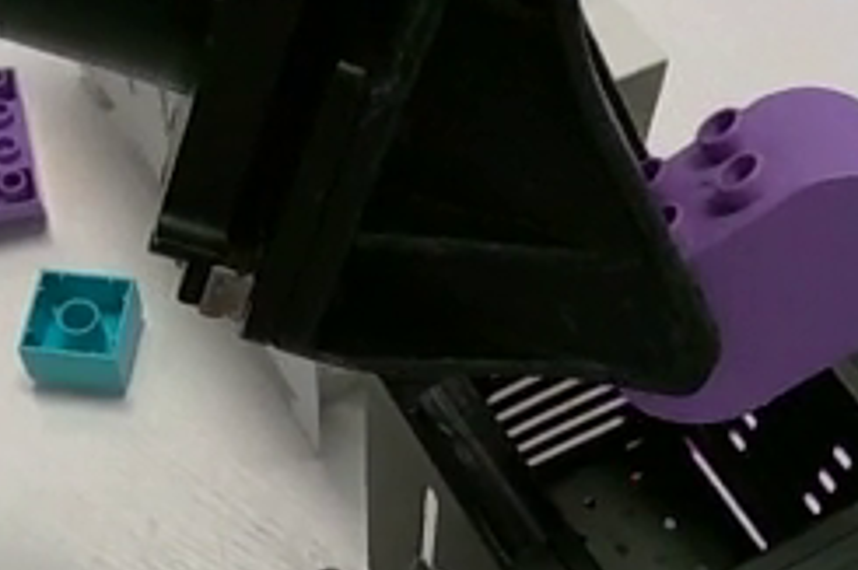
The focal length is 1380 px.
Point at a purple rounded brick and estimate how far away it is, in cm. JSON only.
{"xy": [803, 222], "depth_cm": 23.3}
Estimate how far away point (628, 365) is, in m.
0.240
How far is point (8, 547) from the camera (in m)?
0.426
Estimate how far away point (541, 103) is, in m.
0.201
